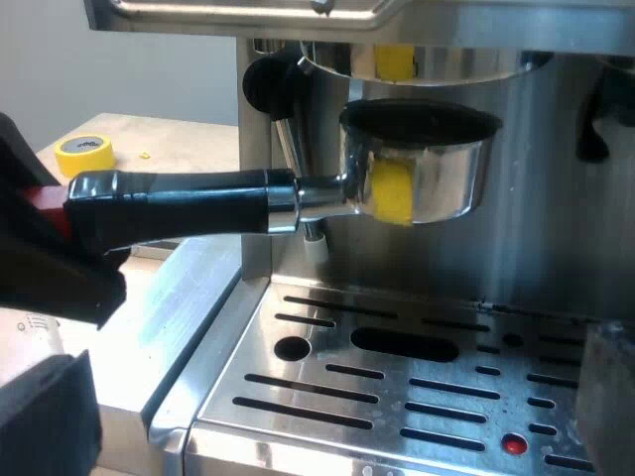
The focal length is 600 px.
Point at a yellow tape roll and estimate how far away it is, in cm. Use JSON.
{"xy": [84, 154], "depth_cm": 59.1}
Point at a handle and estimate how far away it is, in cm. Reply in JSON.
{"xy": [179, 203], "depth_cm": 23.3}
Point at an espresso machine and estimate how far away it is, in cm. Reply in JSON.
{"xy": [556, 198], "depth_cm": 30.5}
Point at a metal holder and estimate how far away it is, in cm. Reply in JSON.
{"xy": [417, 169], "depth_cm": 22.4}
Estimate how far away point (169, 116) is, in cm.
75.6
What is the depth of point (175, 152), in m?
0.67
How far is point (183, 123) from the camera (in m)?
0.74
